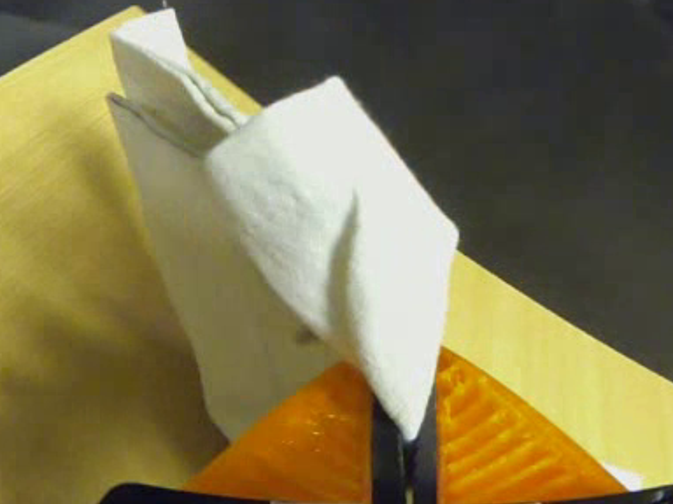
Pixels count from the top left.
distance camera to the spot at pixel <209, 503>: 8.6cm
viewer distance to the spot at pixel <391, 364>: 12.1cm
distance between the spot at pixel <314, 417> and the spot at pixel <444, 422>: 2.8cm
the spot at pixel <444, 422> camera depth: 11.8cm
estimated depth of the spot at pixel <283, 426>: 12.1cm
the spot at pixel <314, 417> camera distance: 12.3cm
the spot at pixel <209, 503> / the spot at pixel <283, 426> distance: 3.7cm
